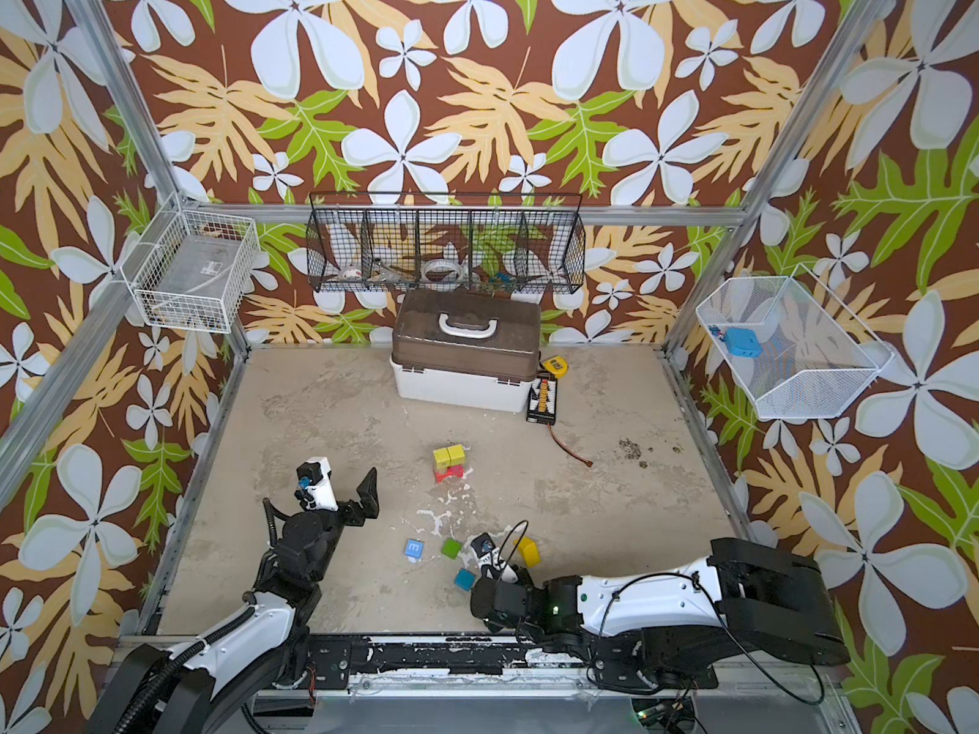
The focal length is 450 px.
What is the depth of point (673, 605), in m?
0.483
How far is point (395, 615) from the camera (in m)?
0.812
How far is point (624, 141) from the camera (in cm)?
85.0
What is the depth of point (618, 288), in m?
1.127
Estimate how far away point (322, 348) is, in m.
1.260
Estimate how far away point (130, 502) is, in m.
0.814
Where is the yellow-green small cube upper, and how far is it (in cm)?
(456, 454), 91.9 cm
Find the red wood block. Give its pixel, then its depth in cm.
(451, 470), 94.9 cm
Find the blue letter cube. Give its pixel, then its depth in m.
(413, 547), 0.869 m
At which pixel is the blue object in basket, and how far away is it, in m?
(742, 342), 0.869 m
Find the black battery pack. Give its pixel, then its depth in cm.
(541, 397), 109.8 cm
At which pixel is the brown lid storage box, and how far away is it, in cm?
(475, 350), 93.5 cm
